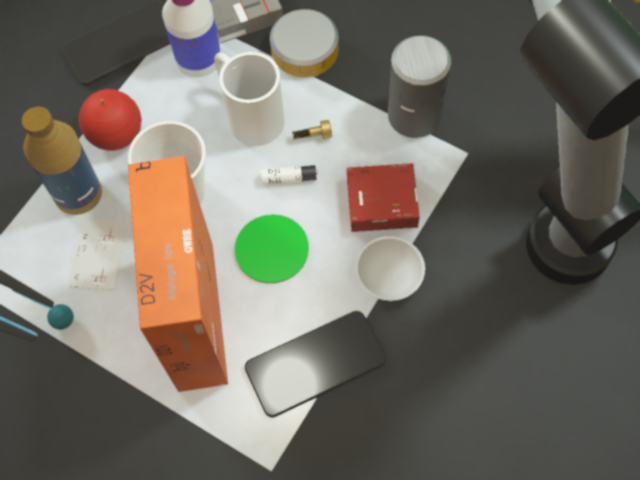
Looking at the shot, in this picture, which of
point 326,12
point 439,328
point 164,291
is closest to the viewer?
point 164,291

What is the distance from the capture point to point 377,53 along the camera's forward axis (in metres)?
1.20

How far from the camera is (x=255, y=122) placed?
1.10 metres

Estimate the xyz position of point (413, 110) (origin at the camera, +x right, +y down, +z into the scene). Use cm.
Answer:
(10.8, -14.9, 108.7)

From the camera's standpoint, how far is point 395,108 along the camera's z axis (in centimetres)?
110.6

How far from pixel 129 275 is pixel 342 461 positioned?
0.32 meters

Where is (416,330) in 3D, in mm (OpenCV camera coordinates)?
(107, 100, 1045)

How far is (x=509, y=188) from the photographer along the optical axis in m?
1.11

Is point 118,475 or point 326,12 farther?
point 326,12

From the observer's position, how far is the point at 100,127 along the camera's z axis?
1.10 meters

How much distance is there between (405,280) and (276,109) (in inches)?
9.81

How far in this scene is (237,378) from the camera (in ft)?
3.37

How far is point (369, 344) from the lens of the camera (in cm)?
103.0

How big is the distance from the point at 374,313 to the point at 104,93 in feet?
1.34

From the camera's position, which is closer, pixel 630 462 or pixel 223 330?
pixel 630 462

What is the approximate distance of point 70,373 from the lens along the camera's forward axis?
103.5 cm

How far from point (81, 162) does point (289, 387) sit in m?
0.34
